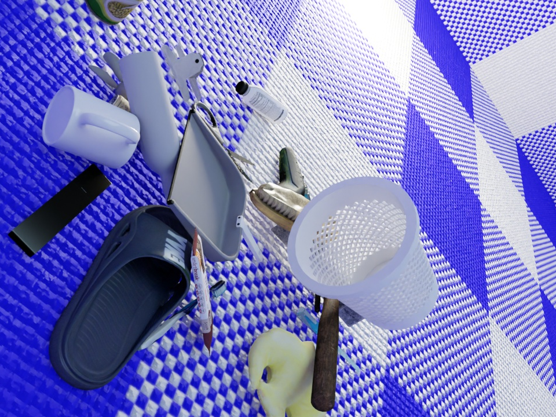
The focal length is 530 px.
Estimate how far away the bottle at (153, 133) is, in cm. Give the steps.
Opposite edges: (130, 54), (166, 198)
True span parallel to the image plane ~ 19.2 cm
Span in pixels = sqrt((166 - 130)**2 + (198 - 54)**2) = 148 px
Distance from the camera = focal length * true span / span in pixels = 530 * 19.2 / 148 = 68.8 cm
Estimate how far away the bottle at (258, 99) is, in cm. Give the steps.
Opposite edges: (236, 84), (285, 118)
True span parallel to the image plane ~ 11.0 cm
Span in pixels = sqrt((285 - 236)**2 + (118 - 84)**2) = 60 px
Distance from the camera = focal length * true span / span in pixels = 530 * 11.0 / 60 = 97.2 cm
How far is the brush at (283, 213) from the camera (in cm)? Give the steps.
Opposite edges: (248, 194), (296, 219)
True span parallel to the image plane ~ 8.8 cm
Span in pixels = sqrt((296 - 248)**2 + (219 - 194)**2) = 54 px
Distance from the camera = focal length * true span / span in pixels = 530 * 8.8 / 54 = 86.4 cm
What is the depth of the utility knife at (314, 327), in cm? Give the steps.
Opposite edges: (297, 309), (360, 371)
True span parallel to the image plane ~ 15.0 cm
Span in pixels = sqrt((360 - 297)**2 + (371 - 309)**2) = 88 px
Distance from the camera = focal length * true span / span in pixels = 530 * 15.0 / 88 = 90.3 cm
